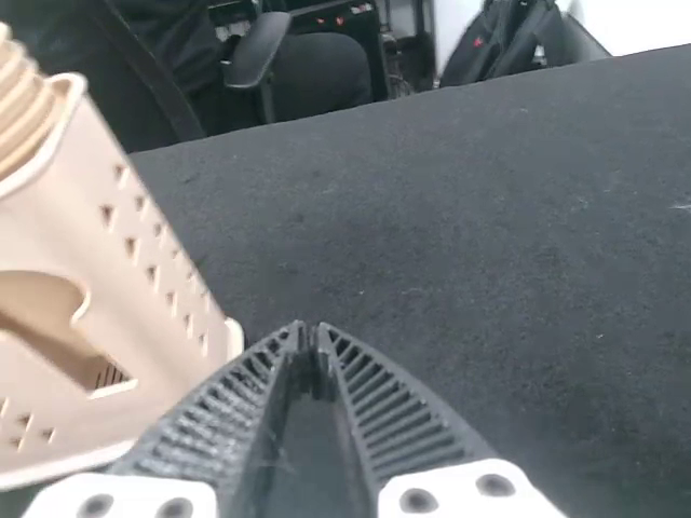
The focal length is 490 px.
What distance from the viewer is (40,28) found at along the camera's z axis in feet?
1.758

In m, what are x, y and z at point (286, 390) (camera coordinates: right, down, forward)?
(-0.012, 0.032, 0.115)

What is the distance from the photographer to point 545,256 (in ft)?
0.856

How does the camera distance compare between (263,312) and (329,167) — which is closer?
(263,312)

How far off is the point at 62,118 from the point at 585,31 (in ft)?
2.463

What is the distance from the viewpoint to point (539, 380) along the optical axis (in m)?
0.218

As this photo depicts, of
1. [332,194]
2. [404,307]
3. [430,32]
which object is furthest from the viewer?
[430,32]

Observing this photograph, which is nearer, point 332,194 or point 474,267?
point 474,267

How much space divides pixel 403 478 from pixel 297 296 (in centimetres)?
20.4

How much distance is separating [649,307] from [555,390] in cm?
6.3

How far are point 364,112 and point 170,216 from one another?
6.58 inches

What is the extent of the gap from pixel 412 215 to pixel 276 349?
19.5 cm

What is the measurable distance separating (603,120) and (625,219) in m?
0.091

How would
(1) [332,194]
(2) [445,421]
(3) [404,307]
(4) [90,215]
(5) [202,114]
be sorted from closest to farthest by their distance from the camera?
(2) [445,421]
(4) [90,215]
(3) [404,307]
(1) [332,194]
(5) [202,114]

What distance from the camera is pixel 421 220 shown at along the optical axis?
0.973 feet

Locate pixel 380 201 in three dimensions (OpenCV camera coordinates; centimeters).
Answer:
(2.6, -3.2, 31.6)

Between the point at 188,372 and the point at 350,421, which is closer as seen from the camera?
the point at 350,421

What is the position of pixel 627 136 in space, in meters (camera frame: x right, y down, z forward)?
(0.180, -0.072, 0.308)

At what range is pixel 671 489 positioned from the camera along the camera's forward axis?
7.15 inches

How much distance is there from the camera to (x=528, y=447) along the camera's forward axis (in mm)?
202

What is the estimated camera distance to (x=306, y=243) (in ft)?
1.002

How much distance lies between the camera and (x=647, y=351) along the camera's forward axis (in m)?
0.216

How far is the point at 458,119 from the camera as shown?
353 millimetres
